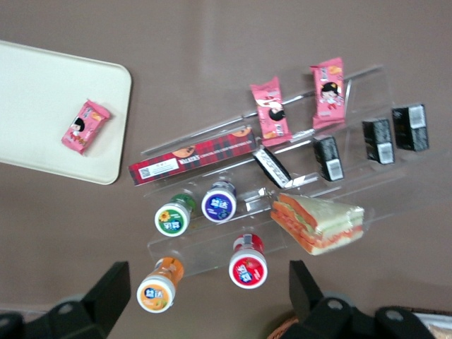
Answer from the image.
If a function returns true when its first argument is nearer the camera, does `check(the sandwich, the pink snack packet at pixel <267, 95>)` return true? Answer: Yes.
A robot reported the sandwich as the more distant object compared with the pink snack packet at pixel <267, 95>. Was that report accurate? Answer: No.
